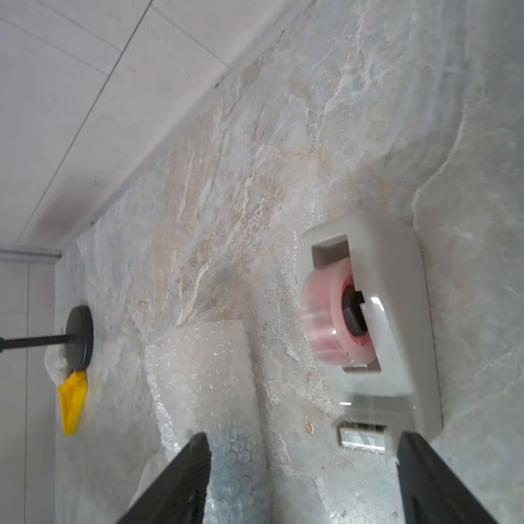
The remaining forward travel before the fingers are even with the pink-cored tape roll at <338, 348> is 5 centimetres.
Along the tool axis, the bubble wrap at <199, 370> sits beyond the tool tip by 11 centimetres.
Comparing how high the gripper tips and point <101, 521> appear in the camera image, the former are higher.
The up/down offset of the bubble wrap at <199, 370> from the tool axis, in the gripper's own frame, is 7 centimetres down.
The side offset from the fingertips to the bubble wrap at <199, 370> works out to 8 centimetres to the left.
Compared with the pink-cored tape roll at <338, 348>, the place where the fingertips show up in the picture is lower.
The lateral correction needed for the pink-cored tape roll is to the right.
